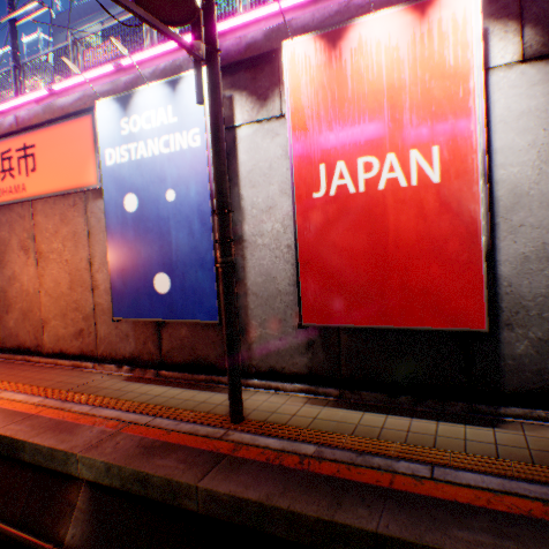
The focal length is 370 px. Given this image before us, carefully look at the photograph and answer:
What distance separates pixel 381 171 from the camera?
16.5 feet

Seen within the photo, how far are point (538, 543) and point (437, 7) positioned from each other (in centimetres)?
585

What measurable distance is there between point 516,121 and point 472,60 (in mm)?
1083

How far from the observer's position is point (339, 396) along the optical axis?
619cm

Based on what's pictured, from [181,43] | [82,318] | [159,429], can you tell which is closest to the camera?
[181,43]

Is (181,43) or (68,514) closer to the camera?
(181,43)

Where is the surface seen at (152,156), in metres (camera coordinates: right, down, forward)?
(-2.24, -2.20, 6.93)

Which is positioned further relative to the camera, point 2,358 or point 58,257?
point 2,358

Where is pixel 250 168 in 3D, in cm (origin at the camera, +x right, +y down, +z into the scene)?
(-42, -195, 675)

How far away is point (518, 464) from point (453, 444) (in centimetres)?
70

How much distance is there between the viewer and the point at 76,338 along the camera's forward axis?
946 cm

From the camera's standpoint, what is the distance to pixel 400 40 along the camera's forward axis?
474 cm

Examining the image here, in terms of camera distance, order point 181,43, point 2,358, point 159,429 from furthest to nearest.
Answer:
point 2,358 → point 159,429 → point 181,43

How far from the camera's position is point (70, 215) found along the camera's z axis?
9.19 m

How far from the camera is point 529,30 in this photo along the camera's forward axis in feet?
15.0

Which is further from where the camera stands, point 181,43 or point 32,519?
point 32,519

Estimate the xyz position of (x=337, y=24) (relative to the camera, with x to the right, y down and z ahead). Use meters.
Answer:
(0.99, -3.90, 5.58)

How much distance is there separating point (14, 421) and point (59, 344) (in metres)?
3.61

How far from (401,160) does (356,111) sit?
3.22 feet

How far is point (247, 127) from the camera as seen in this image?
671cm

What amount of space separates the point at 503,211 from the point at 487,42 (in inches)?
92.1

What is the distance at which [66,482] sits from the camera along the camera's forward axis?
5.42m

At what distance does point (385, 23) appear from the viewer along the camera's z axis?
4810mm
